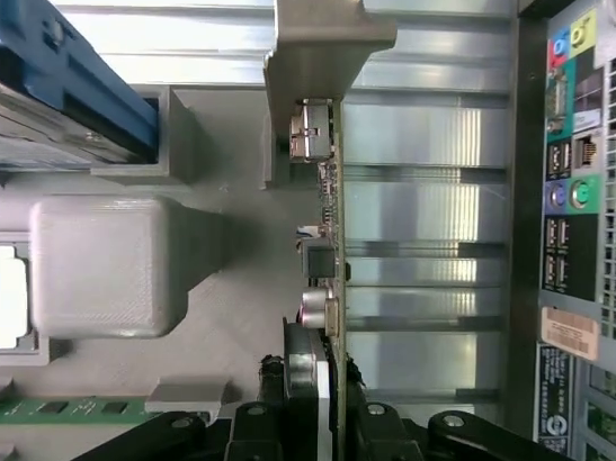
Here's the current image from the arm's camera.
How much larger is the depth of the spot at pixel (x=119, y=38) than that of the spot at pixel (x=139, y=213)? Give it in metres. 0.142
Is the spot at pixel (x=449, y=264) less than 0.3 metres from the camera? yes
Need to know if the spot at pixel (x=349, y=380) is further from the camera than the spot at pixel (x=487, y=280). no
